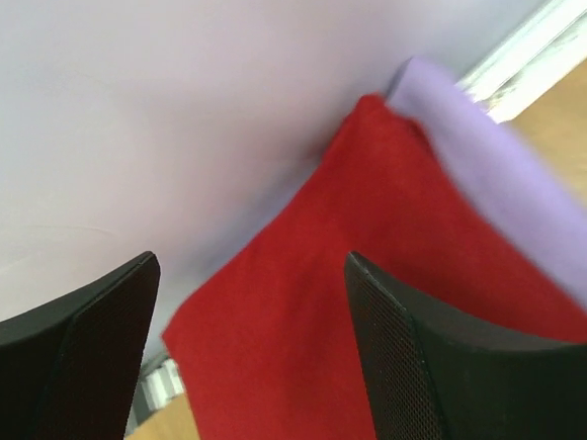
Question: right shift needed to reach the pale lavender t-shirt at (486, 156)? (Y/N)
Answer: Y

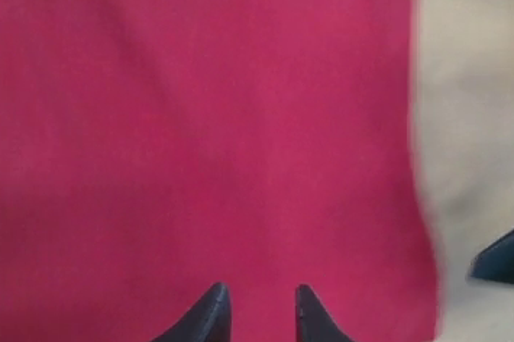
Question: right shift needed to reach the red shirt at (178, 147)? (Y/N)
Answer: N

